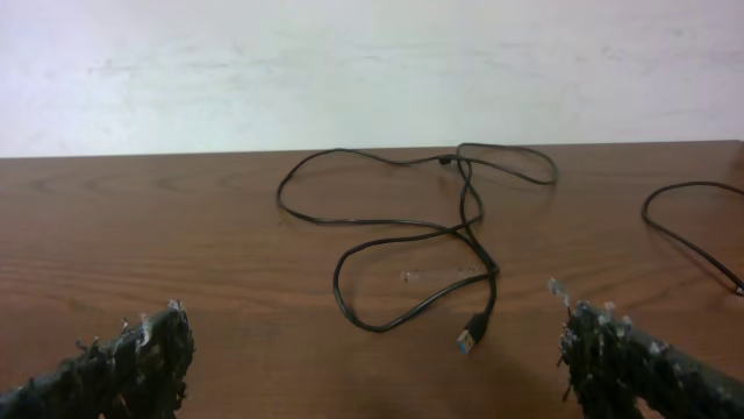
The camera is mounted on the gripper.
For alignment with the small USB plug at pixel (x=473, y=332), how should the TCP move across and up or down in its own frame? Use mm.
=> Right: 80 mm, down: 136 mm
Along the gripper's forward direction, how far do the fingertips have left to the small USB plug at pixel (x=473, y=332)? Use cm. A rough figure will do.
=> Roughly 15 cm
